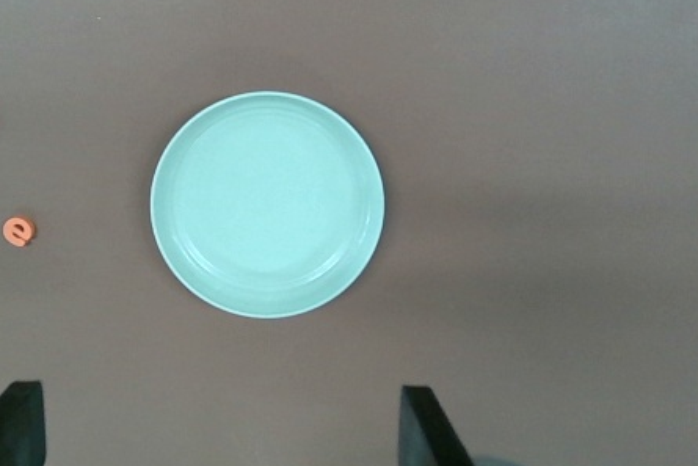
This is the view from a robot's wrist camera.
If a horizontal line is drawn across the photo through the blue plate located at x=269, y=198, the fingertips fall below it.
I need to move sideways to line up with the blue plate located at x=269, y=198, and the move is 1.5 cm to the right.
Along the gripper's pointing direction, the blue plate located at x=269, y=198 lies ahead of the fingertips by 37.2 cm.
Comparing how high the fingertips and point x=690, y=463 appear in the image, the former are higher.
